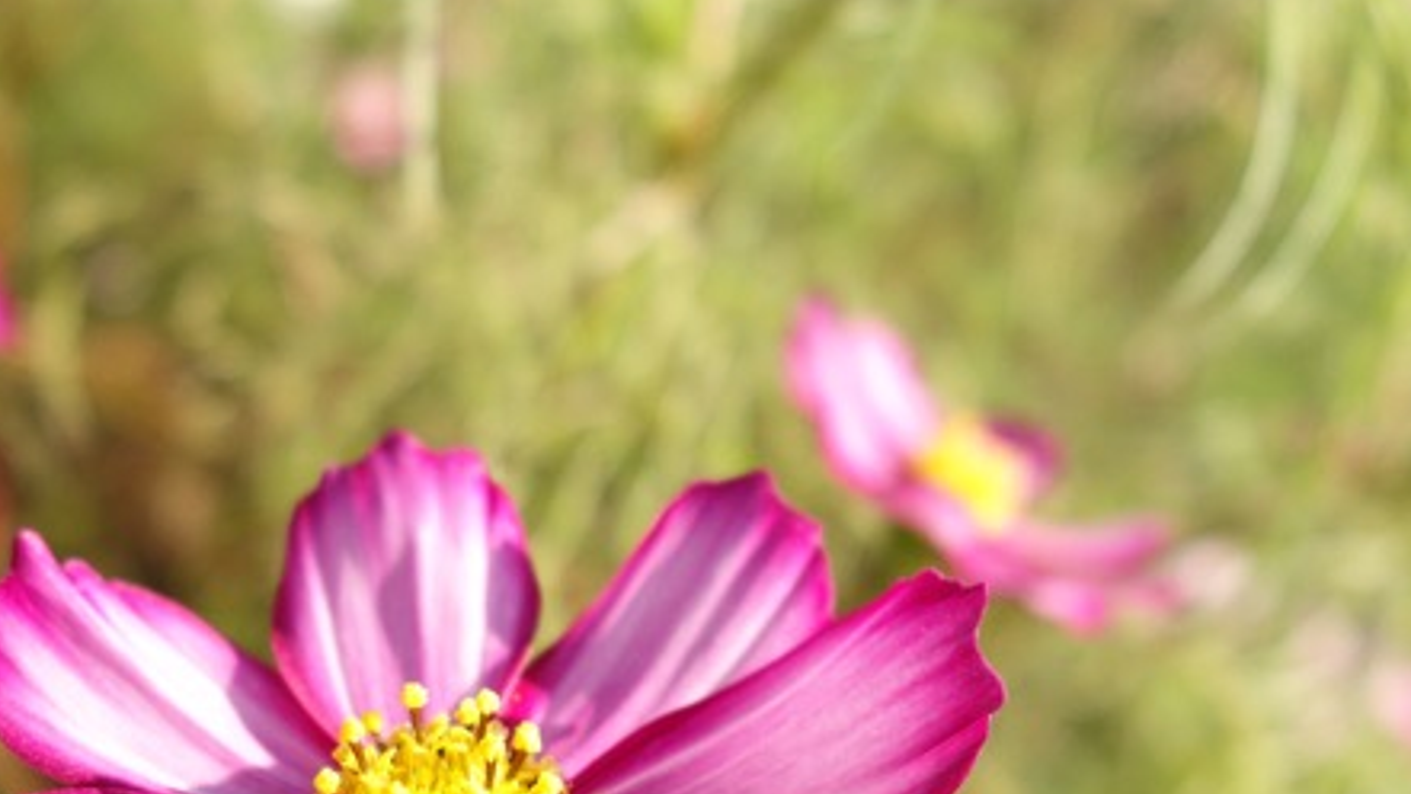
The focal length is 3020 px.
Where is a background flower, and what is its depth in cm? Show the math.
Pixel: (964, 478)
Endpoints: (788, 340), (1166, 609)
Span in pixels = √((1166 − 788)² + (609 − 340)²) = 464 px
True span ≈ 5.5 cm
Depth = focal length × true span ÷ span in pixels = 3020 × 5.5 ÷ 464 = 35.8 cm
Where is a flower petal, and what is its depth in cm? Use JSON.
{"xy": [811, 737], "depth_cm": 21.0}
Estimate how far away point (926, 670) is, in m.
0.203
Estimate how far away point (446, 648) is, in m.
0.230
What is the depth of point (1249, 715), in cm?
47.9
